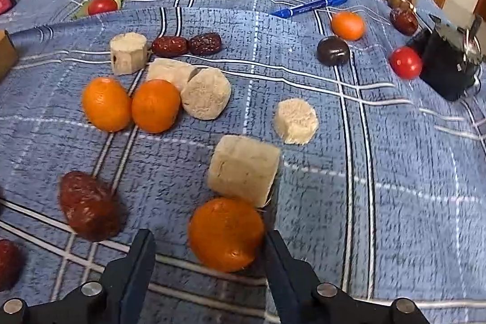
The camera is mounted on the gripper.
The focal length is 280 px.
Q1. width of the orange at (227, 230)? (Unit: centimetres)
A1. approx. 3.2 cm

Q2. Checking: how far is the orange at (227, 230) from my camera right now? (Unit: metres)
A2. approx. 0.113 m

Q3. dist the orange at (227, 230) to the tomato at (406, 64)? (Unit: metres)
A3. approx. 0.210 m

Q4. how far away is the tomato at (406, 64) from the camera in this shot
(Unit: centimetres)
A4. approx. 18.0 cm

